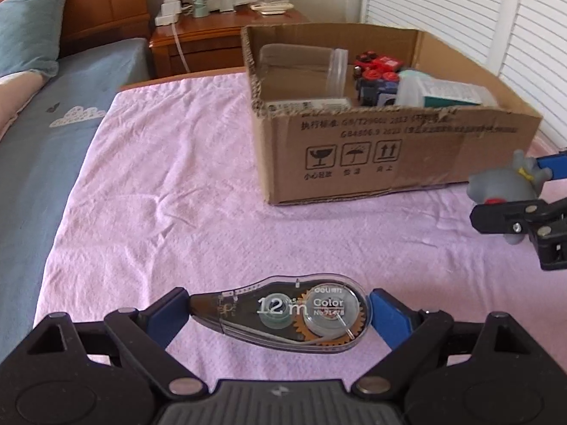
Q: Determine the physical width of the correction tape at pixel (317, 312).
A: Probably around 33 mm.
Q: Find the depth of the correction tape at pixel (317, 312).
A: Maybe 134 mm.
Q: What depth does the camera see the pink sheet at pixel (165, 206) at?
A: Roughly 235 mm.
